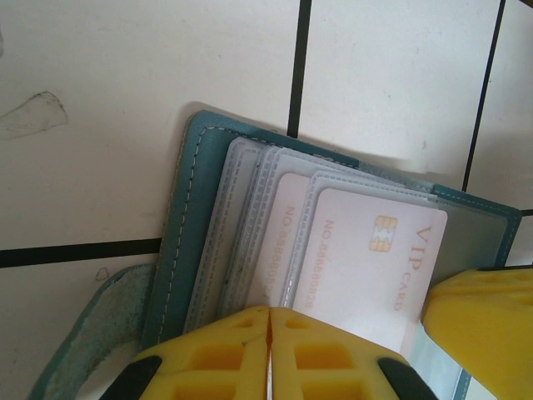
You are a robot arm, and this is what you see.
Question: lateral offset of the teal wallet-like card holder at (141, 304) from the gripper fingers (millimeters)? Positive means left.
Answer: 34

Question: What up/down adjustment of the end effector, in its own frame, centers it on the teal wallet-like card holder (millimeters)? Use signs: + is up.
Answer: 9

